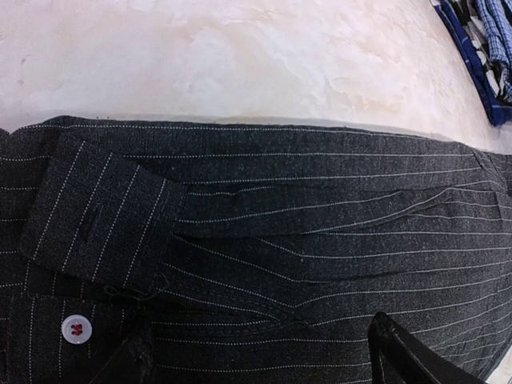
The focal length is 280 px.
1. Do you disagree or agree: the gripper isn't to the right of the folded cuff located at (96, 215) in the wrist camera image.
Disagree.
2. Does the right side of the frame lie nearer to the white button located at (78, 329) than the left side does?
No.
